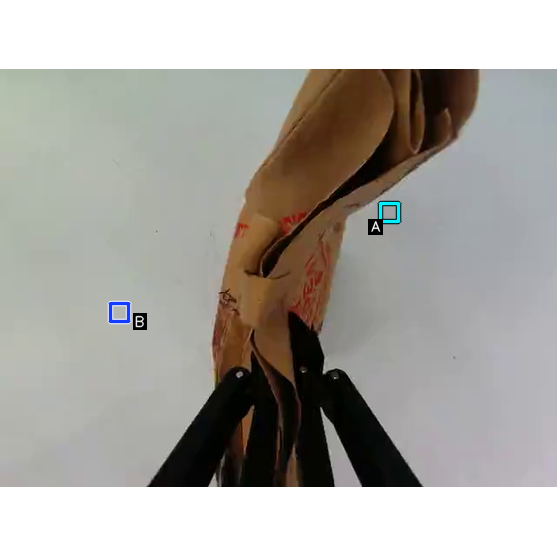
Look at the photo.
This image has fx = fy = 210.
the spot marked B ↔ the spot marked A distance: 709 millimetres.
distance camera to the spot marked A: 507 millimetres.
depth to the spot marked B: 510 millimetres.
